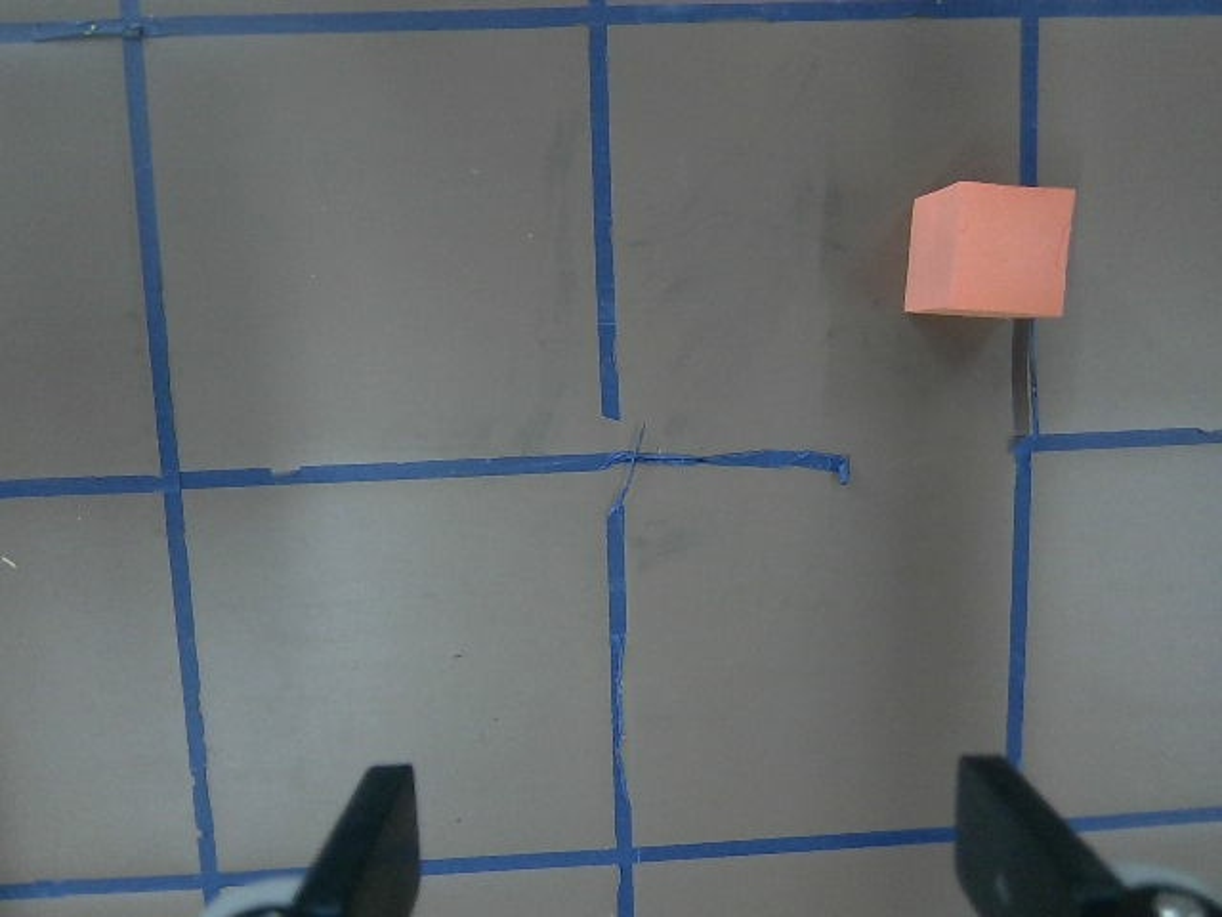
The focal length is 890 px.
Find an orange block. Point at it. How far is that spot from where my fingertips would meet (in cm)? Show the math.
Where the fingertips would meet: at (680, 781), depth ~ 16.0 cm
Orange block: at (990, 243), depth ~ 44.1 cm
Forward = object depth - fingertip depth = 44.1 - 16.0 = 28.1 cm
Right of the fingertips ~ 17.5 cm
Down from the fingertips ~ -16.6 cm
Total distance = sqrt(forward**2 + right**2 + down**2) = sqrt(28.1**2 + 17.5**2 + (-16.6)**2) = 37.0 cm
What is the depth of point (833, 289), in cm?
49.6
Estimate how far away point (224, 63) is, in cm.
46.4
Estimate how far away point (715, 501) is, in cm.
50.8
